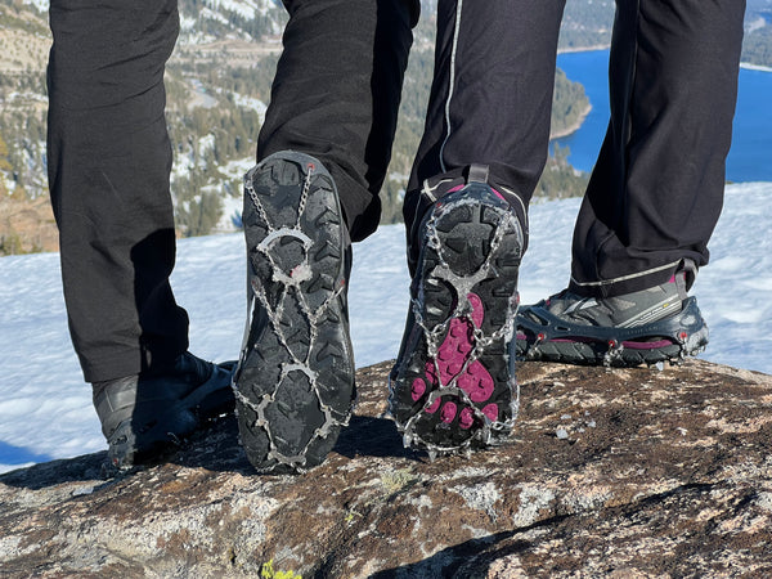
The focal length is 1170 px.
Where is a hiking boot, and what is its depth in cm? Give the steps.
Position in the image: (294, 317)
Opposite edges: (291, 471), (294, 152)
Apparent size = sqrt((294 - 291)^2 + (471 - 152)^2) = 319 px
Actual size: about 30.0 cm
Distance = focal length * actual size / apparent size = 1170 * 30.0 / 319 = 110.0 cm
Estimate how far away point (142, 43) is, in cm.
121.8
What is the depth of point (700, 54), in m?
1.288
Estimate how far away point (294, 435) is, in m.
1.117
